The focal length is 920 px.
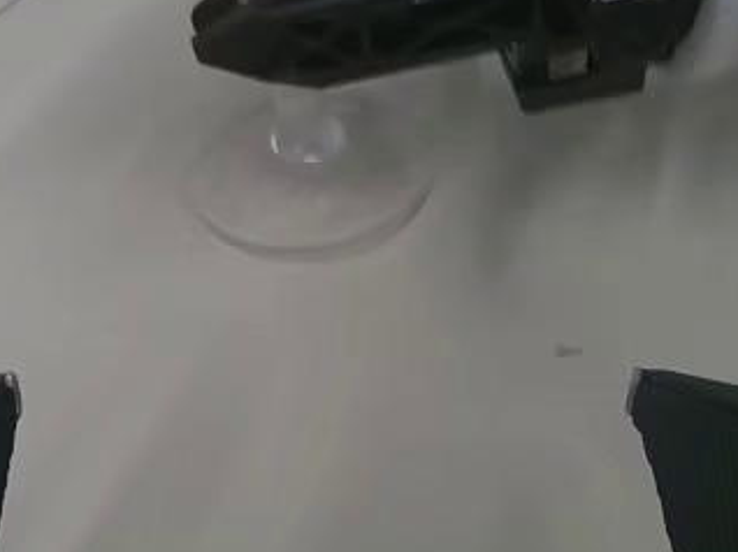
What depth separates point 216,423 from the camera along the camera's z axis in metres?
0.195

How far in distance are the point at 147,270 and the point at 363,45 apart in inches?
3.04

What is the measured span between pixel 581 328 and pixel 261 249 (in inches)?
3.11

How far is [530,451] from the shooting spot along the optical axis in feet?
0.614

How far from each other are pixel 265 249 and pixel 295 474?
66 millimetres

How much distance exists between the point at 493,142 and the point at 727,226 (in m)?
0.062

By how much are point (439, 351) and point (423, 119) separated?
83 mm

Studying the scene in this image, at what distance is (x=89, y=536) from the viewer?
0.580ft

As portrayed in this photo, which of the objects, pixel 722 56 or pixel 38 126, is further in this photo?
pixel 38 126

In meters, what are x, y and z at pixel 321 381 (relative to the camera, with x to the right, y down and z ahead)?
(-0.011, 0.024, 0.202)

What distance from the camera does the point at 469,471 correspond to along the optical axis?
0.184 metres

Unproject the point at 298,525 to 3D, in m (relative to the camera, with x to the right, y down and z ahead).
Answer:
(-0.014, 0.049, 0.178)

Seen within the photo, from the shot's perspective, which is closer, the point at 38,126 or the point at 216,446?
the point at 216,446

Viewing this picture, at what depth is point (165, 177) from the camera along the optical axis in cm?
25.3

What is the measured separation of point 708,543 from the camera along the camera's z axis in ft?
0.301

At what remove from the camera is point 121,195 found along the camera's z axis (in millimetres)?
249

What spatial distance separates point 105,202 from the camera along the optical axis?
9.71 inches

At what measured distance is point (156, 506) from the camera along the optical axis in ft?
0.595

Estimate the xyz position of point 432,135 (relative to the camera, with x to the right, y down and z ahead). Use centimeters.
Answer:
(1.7, -3.8, 25.8)

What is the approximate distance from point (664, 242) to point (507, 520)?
0.280ft
